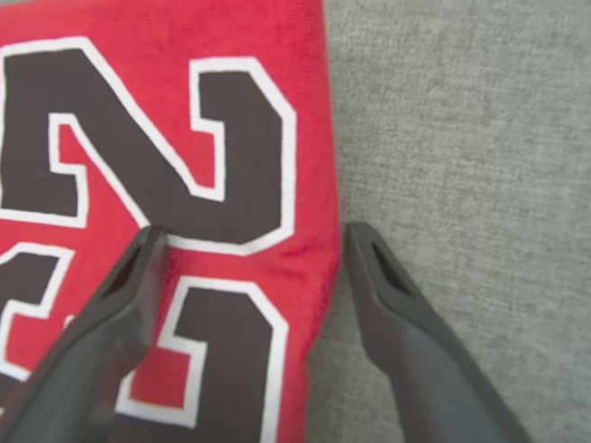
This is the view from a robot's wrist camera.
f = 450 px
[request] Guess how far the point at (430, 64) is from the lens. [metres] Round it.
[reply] 0.11 m
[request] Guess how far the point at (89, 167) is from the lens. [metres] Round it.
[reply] 0.10 m
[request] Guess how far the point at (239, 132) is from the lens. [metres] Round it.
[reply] 0.09 m
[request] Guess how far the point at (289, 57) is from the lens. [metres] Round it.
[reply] 0.09 m
